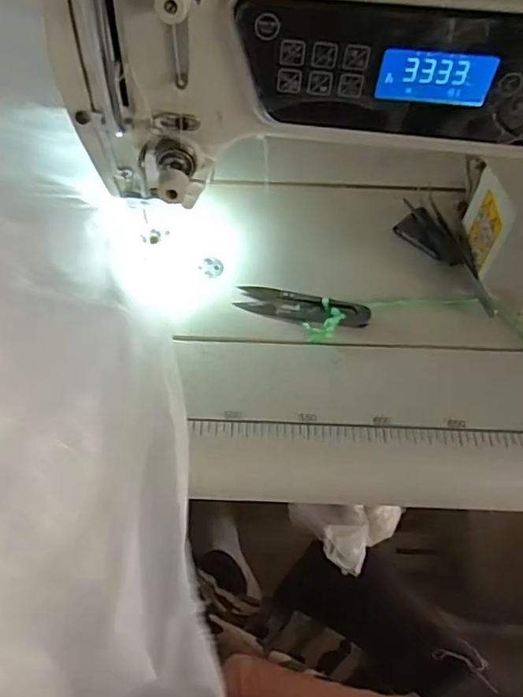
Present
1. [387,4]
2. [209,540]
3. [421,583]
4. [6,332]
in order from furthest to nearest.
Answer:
[421,583] → [209,540] → [387,4] → [6,332]

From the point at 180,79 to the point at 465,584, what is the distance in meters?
0.861

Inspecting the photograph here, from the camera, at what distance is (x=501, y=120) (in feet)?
1.004

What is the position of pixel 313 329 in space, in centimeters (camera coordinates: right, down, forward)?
(3.7, -1.3, 41.2)

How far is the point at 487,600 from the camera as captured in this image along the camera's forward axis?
34.24 inches

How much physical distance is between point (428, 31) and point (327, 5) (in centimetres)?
4.9

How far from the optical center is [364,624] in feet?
1.577

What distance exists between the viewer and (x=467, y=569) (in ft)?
2.913

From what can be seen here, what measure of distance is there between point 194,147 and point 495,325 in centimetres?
24.8

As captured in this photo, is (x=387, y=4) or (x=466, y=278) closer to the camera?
(x=387, y=4)

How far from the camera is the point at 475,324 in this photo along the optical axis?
41.8 centimetres

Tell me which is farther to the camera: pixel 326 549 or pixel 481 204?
pixel 326 549

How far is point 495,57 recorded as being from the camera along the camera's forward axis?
0.935 feet

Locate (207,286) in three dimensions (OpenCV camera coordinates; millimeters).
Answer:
(-42, -48, 436)

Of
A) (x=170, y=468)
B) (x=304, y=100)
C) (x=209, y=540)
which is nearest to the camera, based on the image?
(x=304, y=100)

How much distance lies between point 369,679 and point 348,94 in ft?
1.404

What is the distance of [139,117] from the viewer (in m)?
0.320

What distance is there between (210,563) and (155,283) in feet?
1.736

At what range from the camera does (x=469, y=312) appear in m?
0.425

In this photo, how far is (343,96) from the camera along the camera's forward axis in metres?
0.300

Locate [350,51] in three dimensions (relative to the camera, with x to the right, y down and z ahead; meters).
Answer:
(0.043, -0.145, 0.283)

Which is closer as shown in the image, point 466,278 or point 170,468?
point 170,468

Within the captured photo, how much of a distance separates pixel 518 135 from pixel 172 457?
10.44 inches
